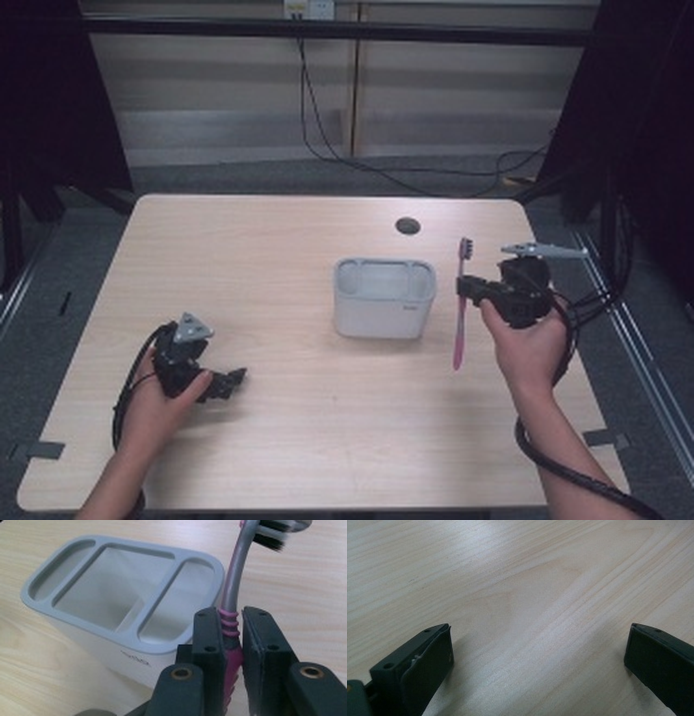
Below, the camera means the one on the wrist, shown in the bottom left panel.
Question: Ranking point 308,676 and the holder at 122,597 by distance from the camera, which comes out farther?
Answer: The holder at 122,597, it's more distant.

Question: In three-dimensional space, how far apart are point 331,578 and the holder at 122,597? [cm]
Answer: About 22.0 centimetres, straight-line.

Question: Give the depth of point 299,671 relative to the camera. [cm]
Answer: Roughly 6.9 centimetres.

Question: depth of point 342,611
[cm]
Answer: It's about 24.7 centimetres away.

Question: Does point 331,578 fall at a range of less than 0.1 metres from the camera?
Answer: No

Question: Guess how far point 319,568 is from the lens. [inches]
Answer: Depth: 11.2 inches.

